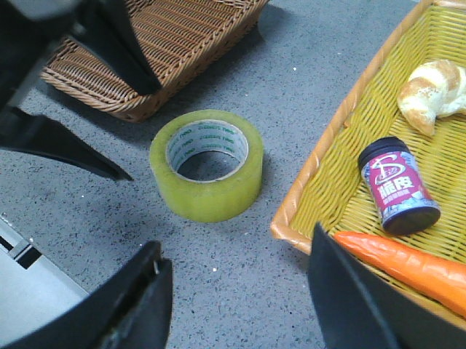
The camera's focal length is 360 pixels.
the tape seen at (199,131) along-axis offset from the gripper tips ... 10.7 in
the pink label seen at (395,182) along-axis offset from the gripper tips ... 7.4 in
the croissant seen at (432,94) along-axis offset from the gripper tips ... 11.2 in
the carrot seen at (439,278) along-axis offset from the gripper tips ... 5.0 in
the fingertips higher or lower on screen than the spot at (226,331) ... higher
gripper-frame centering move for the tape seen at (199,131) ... left 1.5 in, down 1.1 in
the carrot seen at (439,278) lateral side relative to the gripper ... right
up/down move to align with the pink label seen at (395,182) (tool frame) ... down 2.0 in
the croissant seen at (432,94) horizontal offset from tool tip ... right 8.1 in
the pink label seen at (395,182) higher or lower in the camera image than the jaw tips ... higher
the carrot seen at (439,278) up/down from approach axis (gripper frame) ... down 4.0 in
